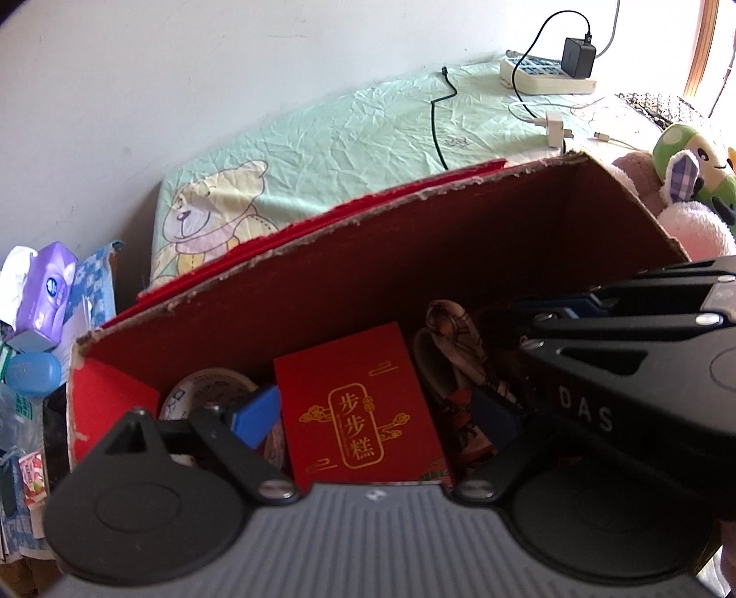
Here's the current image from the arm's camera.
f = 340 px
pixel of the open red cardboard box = (414, 239)
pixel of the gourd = No gourd in this image.
